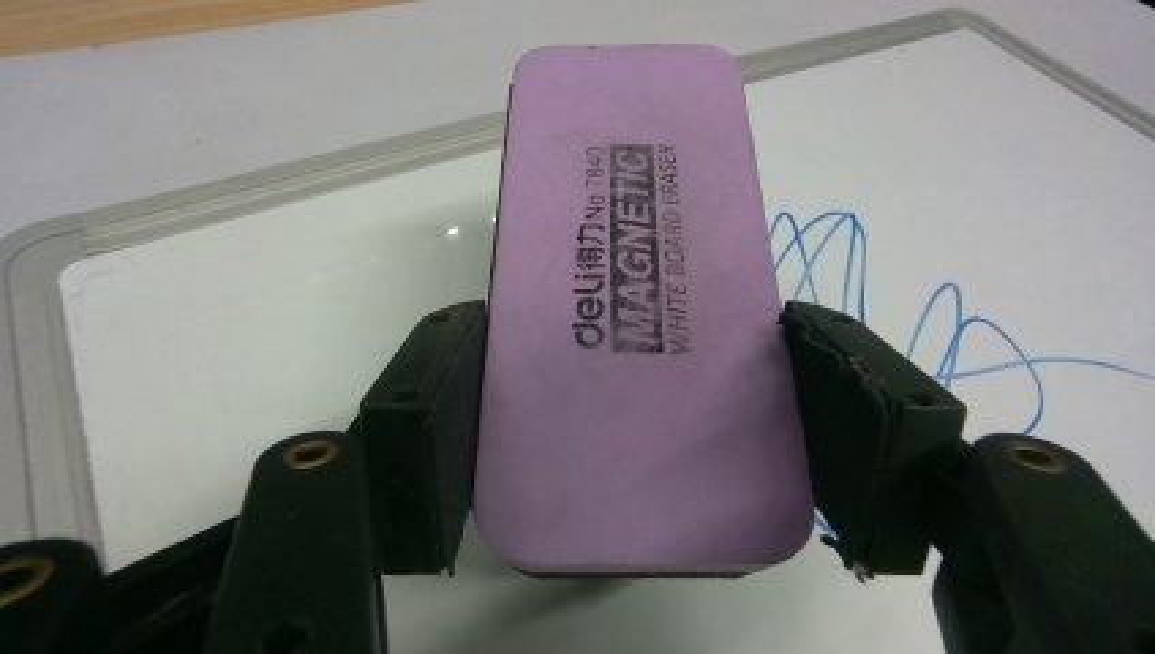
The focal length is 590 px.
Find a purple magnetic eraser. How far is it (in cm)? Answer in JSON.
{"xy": [644, 480], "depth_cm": 8.1}
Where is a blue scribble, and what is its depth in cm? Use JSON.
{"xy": [834, 227], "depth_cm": 20.9}
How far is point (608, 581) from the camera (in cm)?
13.0
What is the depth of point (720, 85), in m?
0.113
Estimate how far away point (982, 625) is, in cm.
6.1
